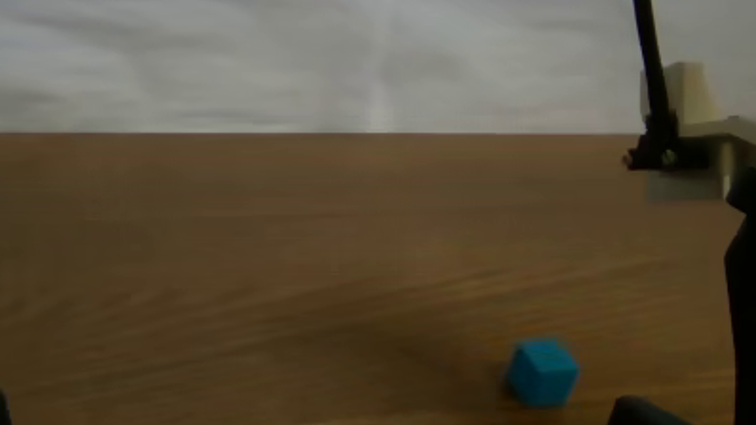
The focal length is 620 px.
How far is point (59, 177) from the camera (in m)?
0.529
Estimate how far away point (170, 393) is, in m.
0.332
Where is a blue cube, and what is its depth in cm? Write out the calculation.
Position in the image: (544, 372)
Edge pixels: (529, 405), (556, 341)
Span in the image = √((556 - 529)² + (405 - 341)²) = 69 px
Physical span ≈ 4.1 cm
Depth = focal length × physical span / span in the image = 620 × 4.1 / 69 = 36.8 cm
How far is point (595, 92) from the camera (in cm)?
72.0
